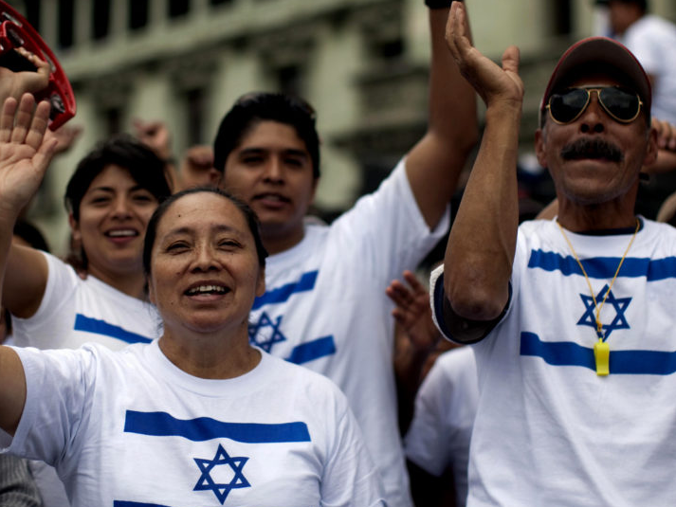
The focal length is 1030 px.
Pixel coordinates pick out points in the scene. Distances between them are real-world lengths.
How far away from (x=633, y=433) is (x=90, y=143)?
2332 cm

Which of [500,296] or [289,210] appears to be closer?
[500,296]

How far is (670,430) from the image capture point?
2391 mm

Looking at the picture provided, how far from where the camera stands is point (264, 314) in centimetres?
331

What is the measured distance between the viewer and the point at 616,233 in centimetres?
268

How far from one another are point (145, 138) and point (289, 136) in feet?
5.11

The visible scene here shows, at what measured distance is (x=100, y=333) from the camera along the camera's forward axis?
308cm

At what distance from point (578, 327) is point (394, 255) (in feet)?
3.45

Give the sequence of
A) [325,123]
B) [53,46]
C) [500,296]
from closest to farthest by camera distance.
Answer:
[500,296]
[325,123]
[53,46]

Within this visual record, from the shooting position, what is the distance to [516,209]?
2.46 metres

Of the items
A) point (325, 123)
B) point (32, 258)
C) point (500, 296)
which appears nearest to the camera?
point (500, 296)

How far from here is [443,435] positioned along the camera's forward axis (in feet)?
13.1

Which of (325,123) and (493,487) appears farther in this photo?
(325,123)

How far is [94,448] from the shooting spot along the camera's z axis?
247 cm

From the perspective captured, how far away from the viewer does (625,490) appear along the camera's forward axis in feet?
7.76

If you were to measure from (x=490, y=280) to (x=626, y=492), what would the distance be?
1.89 feet

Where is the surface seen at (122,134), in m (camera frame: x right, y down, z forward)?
(-0.78, -0.43, 3.71)

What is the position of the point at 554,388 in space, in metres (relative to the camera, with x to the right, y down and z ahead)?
(0.52, 0.33, 2.48)

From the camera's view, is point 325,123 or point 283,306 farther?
point 325,123

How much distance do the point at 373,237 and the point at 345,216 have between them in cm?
17

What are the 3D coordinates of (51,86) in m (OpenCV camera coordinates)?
(-0.80, -0.46, 2.85)

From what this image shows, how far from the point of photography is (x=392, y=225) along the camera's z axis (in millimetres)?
3467

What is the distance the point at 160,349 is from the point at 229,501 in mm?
489
